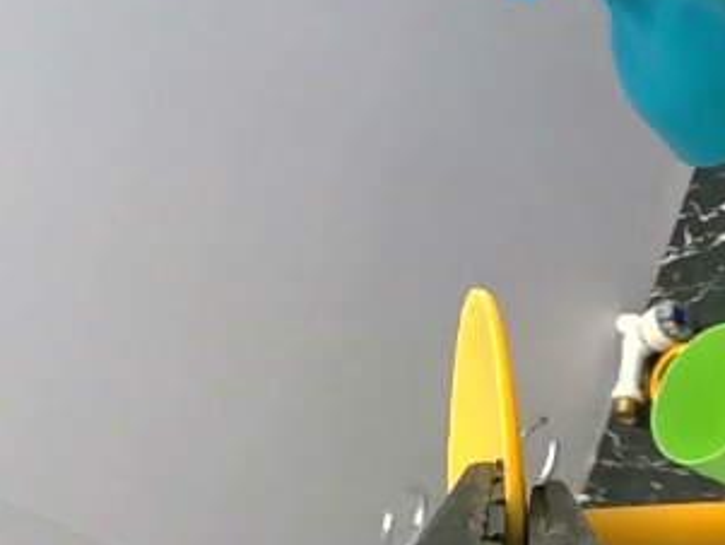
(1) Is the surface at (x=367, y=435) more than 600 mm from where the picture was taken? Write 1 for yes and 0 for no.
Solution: 1
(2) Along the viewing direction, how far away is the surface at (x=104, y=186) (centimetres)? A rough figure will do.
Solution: 73
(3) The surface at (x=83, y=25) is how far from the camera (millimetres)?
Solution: 733
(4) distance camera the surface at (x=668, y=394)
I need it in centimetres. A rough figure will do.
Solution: 57
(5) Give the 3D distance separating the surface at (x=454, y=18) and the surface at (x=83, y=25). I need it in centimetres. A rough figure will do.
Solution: 29
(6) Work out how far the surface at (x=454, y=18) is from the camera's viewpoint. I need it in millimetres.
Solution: 857
